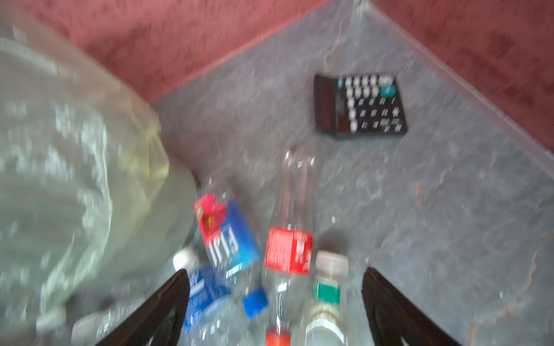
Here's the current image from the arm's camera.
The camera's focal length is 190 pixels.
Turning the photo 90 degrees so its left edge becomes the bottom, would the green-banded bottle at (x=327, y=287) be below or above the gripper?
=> Above.
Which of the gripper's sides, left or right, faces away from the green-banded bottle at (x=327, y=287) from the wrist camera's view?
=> Left.
